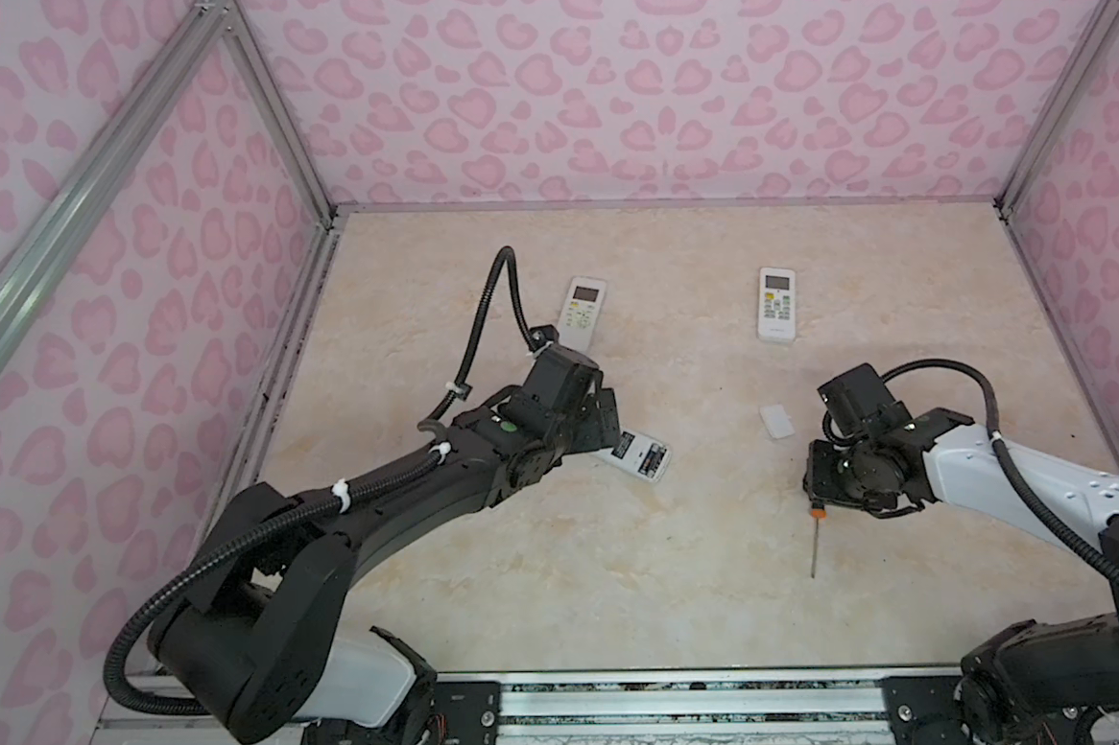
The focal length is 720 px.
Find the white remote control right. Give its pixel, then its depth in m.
(778, 314), 1.069 m
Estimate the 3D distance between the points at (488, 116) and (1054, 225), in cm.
92.2
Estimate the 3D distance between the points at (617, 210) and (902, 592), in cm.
69.6
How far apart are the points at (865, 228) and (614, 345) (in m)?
0.482
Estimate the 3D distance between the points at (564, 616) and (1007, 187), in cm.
99.7
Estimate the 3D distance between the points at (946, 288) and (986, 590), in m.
0.459
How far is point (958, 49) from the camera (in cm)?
105.4
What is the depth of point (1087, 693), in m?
0.555
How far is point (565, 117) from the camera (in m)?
1.131
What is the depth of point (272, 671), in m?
0.416
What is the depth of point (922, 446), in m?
0.636
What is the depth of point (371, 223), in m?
1.208
